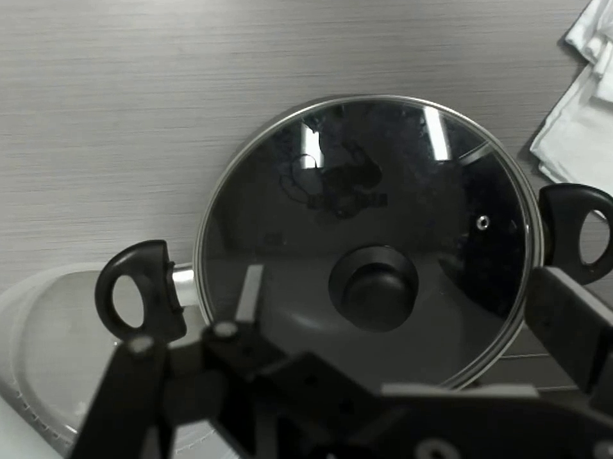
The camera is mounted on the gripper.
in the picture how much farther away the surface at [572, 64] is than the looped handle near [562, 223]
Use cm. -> 7.9
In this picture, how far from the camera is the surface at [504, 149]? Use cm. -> 30.0
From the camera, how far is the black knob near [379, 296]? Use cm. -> 28.7
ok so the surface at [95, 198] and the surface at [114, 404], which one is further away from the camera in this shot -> surface at [95, 198]
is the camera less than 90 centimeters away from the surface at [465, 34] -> Yes
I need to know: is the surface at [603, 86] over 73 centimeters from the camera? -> No
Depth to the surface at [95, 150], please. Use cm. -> 41.4
